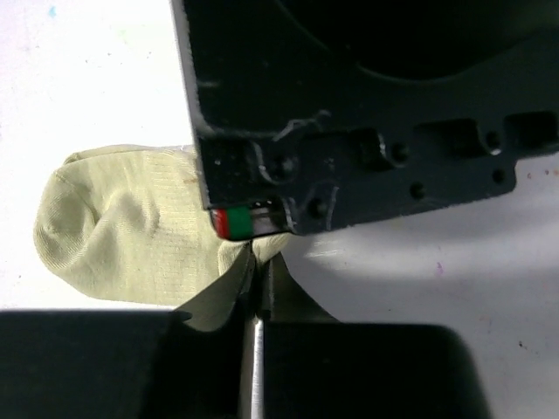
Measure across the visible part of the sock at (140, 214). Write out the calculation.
Real size ≈ 7.6 cm
Edges: (133, 301), (147, 149)
Size in pixels = √((147 − 133)² + (301 − 149)²) = 153 px
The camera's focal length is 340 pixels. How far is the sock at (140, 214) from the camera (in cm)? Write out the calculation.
Depth = focal length × real size ÷ size in pixels = 340 × 7.6 ÷ 153 = 16.9 cm
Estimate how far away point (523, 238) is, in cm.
12.4
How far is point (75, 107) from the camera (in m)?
0.191
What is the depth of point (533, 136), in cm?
6.7
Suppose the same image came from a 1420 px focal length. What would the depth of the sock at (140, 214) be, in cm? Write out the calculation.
Depth = focal length × real size ÷ size in pixels = 1420 × 7.6 ÷ 153 = 70.5 cm
